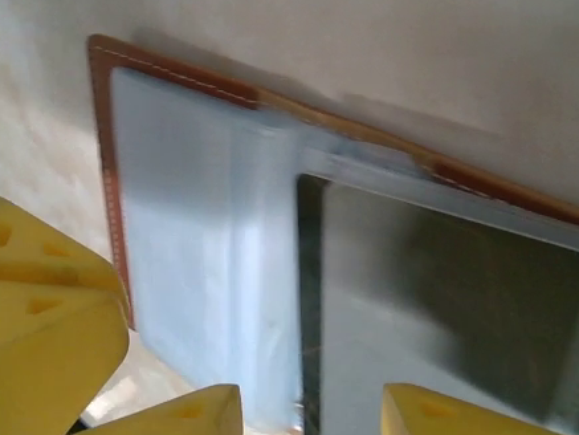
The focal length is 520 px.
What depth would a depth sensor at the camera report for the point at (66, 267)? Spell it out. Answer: Ten centimetres.
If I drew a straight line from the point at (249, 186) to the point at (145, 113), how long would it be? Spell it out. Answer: Four centimetres.
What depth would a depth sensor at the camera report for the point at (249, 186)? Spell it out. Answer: Twelve centimetres.
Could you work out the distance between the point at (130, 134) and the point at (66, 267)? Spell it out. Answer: Five centimetres.
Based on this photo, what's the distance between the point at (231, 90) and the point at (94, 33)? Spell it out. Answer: Six centimetres.
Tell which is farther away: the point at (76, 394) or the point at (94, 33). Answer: The point at (94, 33).
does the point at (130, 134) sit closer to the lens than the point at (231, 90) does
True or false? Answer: False.
